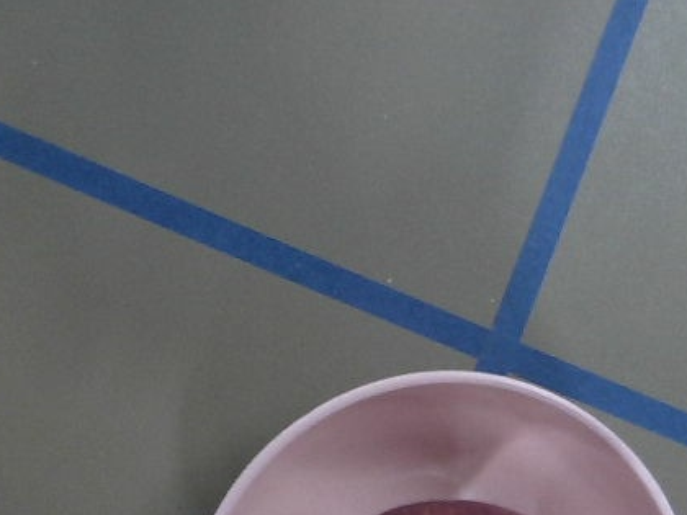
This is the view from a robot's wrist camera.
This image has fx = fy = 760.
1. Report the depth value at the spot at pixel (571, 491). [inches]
7.8 in
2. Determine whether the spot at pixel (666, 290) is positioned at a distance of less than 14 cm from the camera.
no
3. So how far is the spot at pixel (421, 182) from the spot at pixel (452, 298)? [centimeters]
3.7 cm
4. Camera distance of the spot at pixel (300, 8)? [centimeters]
23.9 cm
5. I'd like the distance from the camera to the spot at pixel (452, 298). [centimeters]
23.3 cm
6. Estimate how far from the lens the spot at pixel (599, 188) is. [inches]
9.3 in
